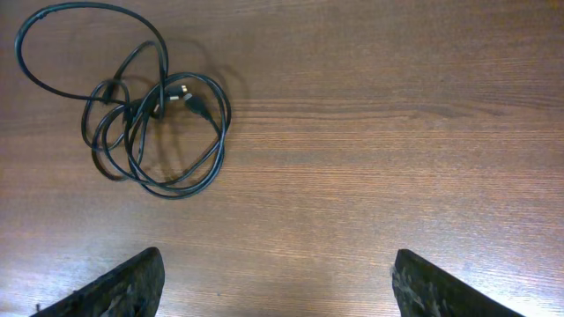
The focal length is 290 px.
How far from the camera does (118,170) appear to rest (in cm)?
42.7

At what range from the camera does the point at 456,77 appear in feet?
1.170

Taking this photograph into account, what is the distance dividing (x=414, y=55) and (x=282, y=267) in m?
0.324

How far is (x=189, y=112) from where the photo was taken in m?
0.428

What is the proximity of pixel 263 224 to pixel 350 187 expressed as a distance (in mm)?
123

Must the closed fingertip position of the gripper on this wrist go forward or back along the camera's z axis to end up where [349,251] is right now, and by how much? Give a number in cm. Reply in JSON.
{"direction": "forward", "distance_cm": 25.5}

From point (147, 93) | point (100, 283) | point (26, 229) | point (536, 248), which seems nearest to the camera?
point (100, 283)

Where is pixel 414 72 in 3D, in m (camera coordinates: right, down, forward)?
(0.175, -0.110, 0.368)

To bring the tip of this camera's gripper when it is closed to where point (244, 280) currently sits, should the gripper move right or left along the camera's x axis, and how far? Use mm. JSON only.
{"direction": "left", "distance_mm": 45}

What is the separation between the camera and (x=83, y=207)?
439mm

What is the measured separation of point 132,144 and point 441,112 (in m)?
0.437

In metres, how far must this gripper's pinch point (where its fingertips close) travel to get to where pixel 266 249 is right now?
0.289

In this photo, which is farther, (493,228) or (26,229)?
(26,229)

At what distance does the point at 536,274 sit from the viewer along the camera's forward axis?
1.007 feet

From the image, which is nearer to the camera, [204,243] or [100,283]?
[100,283]

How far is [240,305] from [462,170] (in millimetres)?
321

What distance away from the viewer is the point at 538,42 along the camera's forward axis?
344 mm

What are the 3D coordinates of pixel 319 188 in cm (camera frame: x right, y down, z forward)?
(5.2, 4.0, 36.9)

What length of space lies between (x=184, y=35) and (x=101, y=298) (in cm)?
46.4

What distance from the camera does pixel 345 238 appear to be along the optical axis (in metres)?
0.353

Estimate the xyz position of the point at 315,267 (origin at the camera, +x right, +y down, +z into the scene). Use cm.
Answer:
(4.6, 13.6, 35.5)

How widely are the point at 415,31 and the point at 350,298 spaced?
353 millimetres

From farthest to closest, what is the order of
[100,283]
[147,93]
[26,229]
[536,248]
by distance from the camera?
[26,229] → [147,93] → [536,248] → [100,283]

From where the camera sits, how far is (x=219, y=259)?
0.382 m

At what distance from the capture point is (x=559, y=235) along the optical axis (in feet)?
1.012

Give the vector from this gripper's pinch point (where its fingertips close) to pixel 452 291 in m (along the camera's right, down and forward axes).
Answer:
(0.040, -0.004, -0.030)

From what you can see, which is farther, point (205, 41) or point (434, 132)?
point (205, 41)
